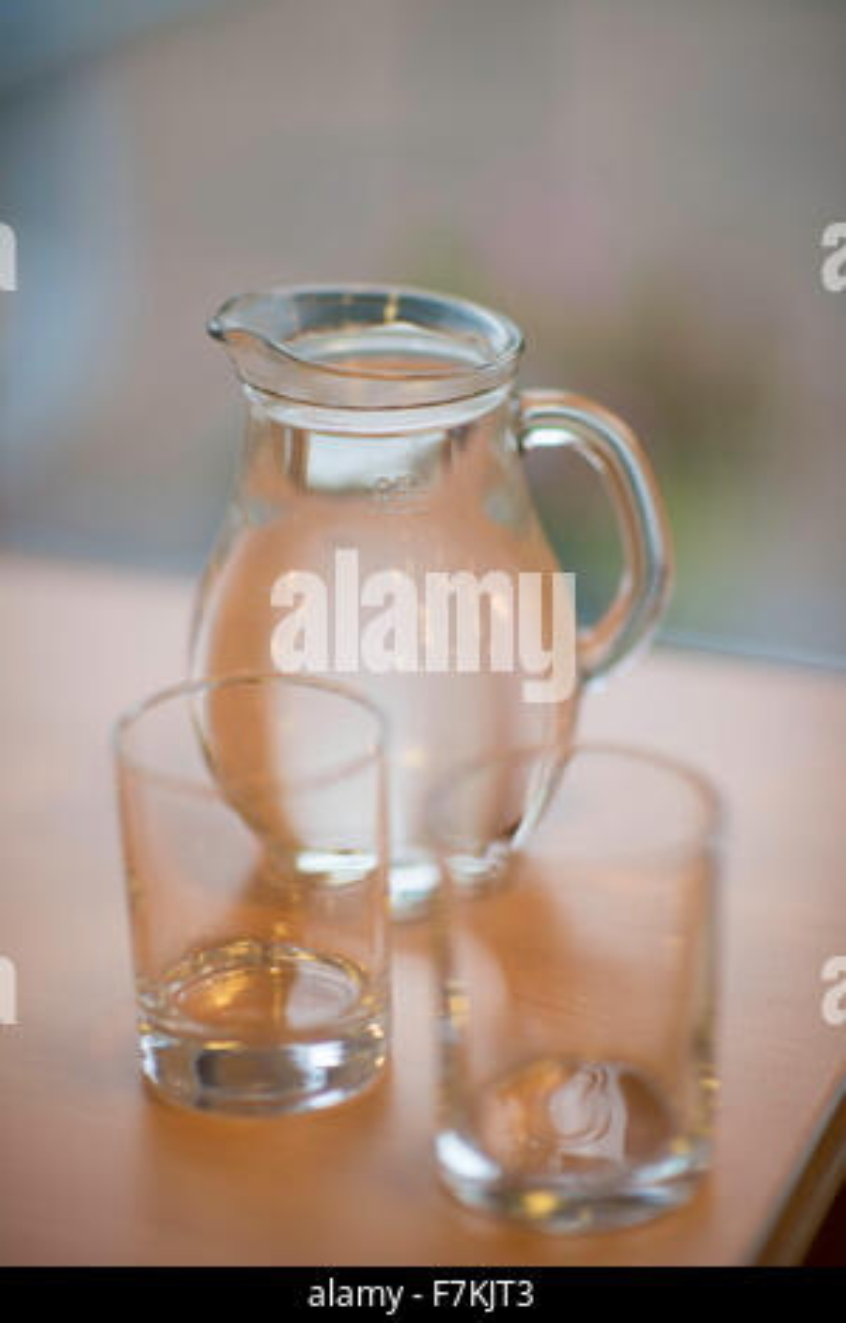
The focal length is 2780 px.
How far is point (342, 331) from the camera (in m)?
0.835
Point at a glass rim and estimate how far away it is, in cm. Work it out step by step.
Position in the image: (393, 314)
Endpoints: (212, 314), (520, 351)
Apparent size = sqrt((520 - 212)^2 + (351 - 314)^2) = 310 px
Real size: about 9.2 cm
Depth = focal length * real size / apparent size = 2780 * 9.2 / 310 = 82.5 cm
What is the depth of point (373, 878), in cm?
74.3
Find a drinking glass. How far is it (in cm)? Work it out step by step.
Position in the image: (576, 983)
Endpoints: (576, 1225), (582, 746)
Apparent size = sqrt((582 - 576)^2 + (1225 - 746)^2) = 479 px
Real size: about 12.2 cm
Depth = focal length * real size / apparent size = 2780 * 12.2 / 479 = 70.8 cm
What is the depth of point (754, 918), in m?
0.820
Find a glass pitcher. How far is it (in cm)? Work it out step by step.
Position in the image: (407, 506)
Endpoints: (339, 291), (424, 901)
Apparent size = sqrt((424 - 339)^2 + (901 - 291)^2) = 616 px
Real size: about 17.6 cm
Depth = focal length * real size / apparent size = 2780 * 17.6 / 616 = 79.4 cm
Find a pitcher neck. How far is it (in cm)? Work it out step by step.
Position in the image: (365, 447)
Endpoints: (243, 458), (509, 435)
Apparent size = sqrt((509 - 243)^2 + (458 - 435)^2) = 267 px
Real size: about 7.5 cm
Depth = focal length * real size / apparent size = 2780 * 7.5 / 267 = 78.1 cm
